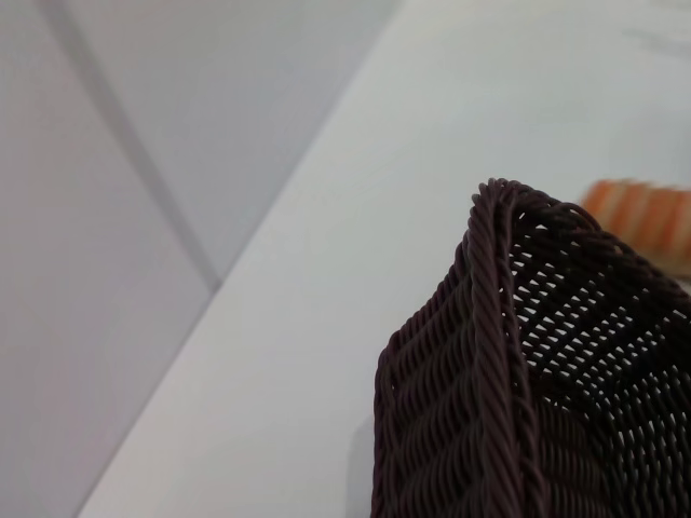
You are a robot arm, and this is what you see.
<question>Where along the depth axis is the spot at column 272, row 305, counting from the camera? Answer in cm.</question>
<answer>About 55.6 cm.</answer>
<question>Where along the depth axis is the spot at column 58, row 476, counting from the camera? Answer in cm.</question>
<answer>About 46.3 cm.</answer>
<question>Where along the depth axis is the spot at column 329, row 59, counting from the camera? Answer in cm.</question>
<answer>About 62.7 cm.</answer>
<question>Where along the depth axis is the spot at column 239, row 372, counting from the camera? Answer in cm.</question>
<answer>About 52.4 cm.</answer>
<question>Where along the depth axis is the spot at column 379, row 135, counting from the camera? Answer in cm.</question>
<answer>About 66.2 cm.</answer>
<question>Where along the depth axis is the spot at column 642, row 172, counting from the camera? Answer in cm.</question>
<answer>About 54.9 cm.</answer>
